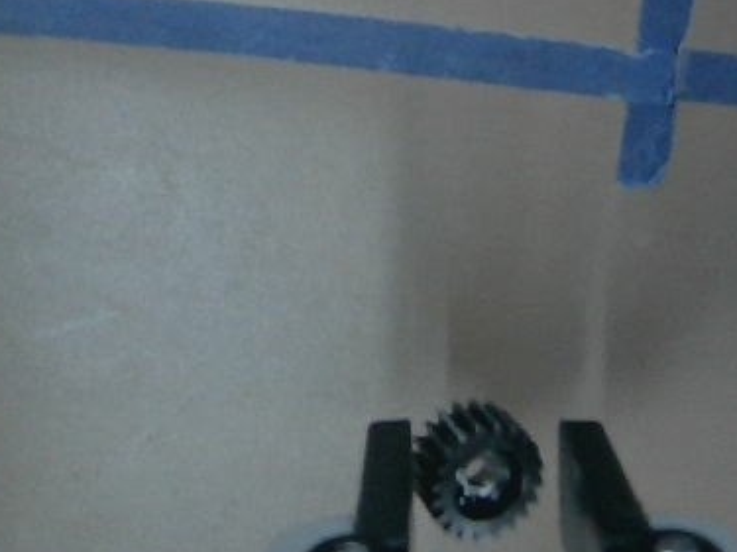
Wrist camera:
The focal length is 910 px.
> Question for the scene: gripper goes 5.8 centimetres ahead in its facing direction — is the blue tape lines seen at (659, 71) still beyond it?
no
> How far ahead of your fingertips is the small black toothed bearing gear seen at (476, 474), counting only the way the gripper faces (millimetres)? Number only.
7
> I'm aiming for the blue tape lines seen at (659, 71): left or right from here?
right
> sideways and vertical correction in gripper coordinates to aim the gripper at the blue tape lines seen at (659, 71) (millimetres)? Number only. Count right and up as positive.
[35, 70]
